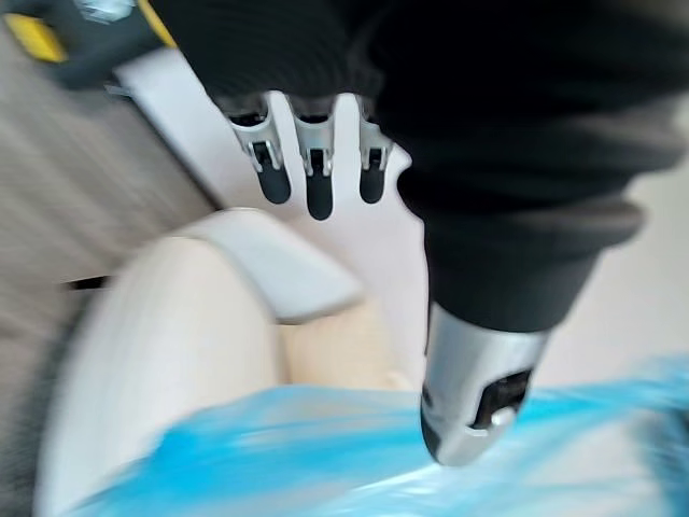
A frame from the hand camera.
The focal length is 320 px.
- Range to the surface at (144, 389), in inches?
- About 19.8 in
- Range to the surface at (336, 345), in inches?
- About 36.1 in
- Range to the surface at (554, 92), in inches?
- About 1.8 in
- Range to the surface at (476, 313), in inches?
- About 2.8 in
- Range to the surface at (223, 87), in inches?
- About 3.1 in
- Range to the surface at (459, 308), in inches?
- About 2.8 in
